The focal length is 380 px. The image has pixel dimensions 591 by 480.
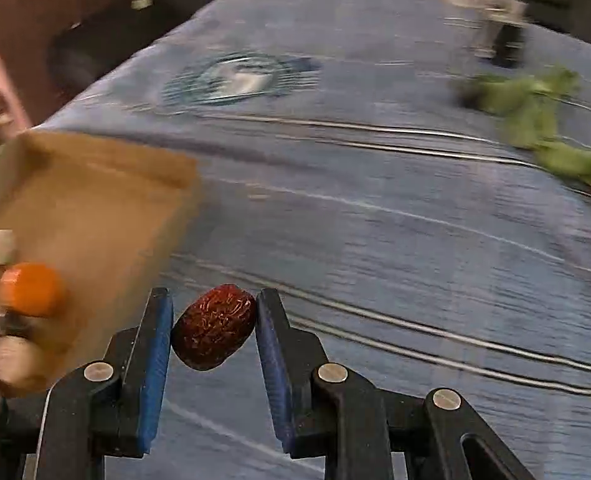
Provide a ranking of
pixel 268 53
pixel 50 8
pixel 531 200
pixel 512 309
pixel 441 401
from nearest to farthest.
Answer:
pixel 441 401, pixel 512 309, pixel 531 200, pixel 268 53, pixel 50 8

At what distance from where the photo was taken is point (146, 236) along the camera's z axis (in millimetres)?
242

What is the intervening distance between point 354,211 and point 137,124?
217 mm

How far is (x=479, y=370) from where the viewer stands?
18.3cm

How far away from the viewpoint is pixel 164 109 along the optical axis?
13.30 inches

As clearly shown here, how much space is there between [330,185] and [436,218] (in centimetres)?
7.7

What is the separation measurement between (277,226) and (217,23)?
36.6 cm

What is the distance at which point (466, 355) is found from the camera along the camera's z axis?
189mm

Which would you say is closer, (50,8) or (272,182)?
(272,182)

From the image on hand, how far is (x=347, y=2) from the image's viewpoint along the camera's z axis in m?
0.484

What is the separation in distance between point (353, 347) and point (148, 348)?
133 mm

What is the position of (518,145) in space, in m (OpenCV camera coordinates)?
(0.193, -0.071, 0.278)

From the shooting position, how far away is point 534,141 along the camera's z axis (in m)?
0.272

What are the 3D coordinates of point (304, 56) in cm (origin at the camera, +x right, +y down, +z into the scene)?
(1.7, -19.8, 38.5)

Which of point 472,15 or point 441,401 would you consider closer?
point 441,401

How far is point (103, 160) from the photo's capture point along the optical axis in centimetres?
27.0

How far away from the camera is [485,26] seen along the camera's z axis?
13.76 inches

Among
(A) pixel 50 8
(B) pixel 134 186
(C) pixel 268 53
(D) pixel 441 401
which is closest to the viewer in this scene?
(D) pixel 441 401

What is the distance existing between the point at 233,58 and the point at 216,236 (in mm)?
252

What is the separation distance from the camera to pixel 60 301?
209mm

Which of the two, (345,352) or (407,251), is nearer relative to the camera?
(345,352)

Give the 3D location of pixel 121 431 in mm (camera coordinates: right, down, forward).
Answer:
(-32, 39, 64)

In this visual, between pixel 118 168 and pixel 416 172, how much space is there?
224 mm
